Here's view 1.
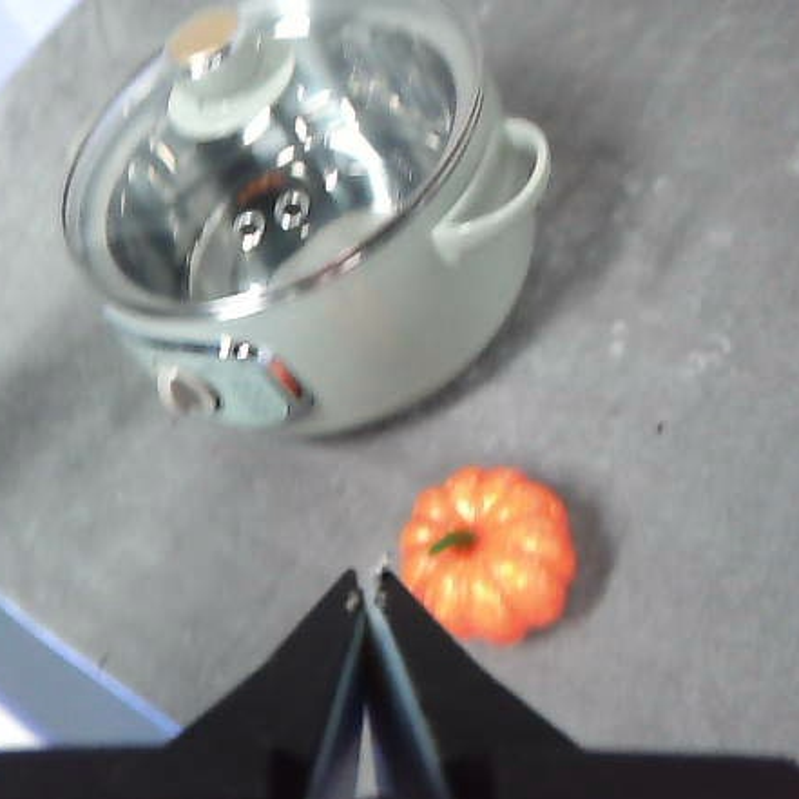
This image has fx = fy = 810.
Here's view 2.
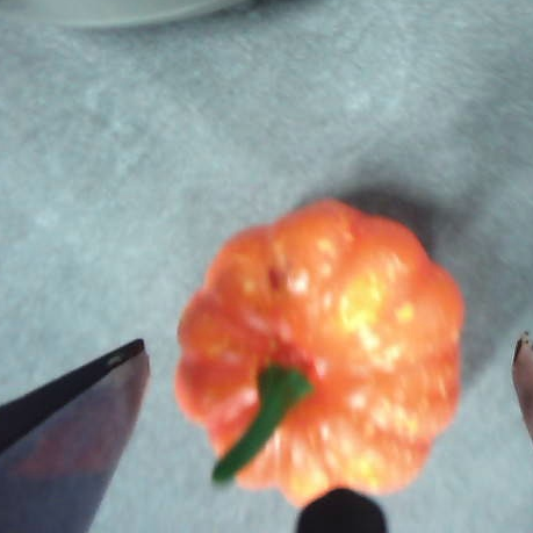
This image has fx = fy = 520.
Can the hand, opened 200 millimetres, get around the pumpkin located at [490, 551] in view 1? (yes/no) Yes
